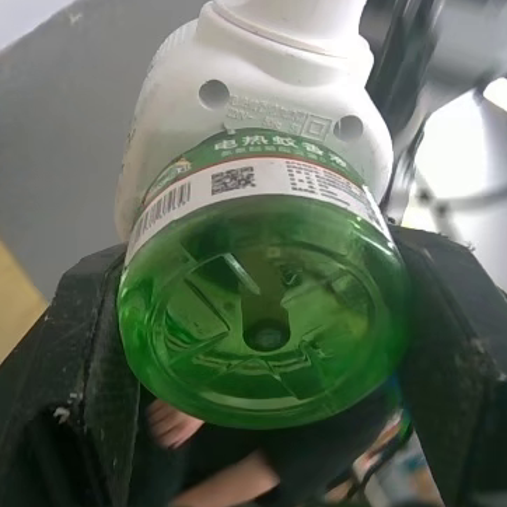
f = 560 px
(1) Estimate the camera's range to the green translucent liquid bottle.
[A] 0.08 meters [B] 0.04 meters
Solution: A
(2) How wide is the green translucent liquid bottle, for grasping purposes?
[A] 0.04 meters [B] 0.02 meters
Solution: A
